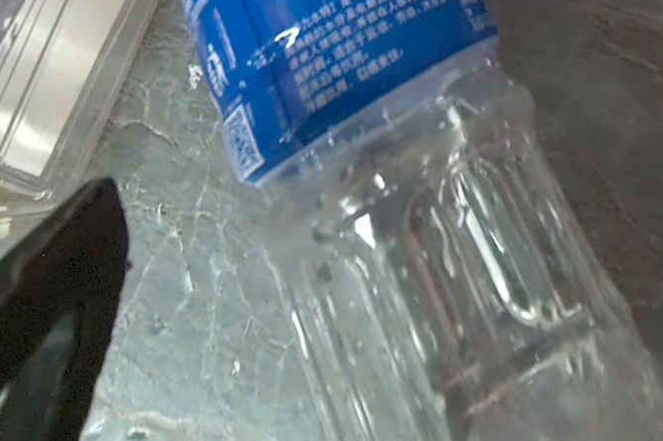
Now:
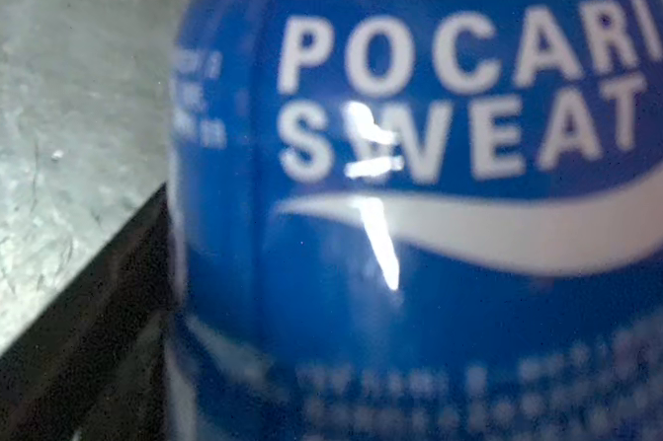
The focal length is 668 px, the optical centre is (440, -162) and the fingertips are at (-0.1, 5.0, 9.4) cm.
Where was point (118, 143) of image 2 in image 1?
[278, 249]
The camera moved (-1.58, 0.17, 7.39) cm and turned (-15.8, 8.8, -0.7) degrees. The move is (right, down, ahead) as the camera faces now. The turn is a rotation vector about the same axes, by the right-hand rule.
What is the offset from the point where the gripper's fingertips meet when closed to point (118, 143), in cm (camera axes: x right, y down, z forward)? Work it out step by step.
Same point in image 1: (278, 249)
Lens distortion: small, but non-square pixels can throw off triangulation
Depth by eye ≈ 11.0 cm
Right of the camera ≈ -5.3 cm
Down from the camera ≈ 4.7 cm
Offset = (right, down, depth) - fingertips = (-5.3, 4.7, 11.0) - (-0.1, 5.0, 9.4) = (-5.2, -0.3, 1.6) cm
Between the fingers? no
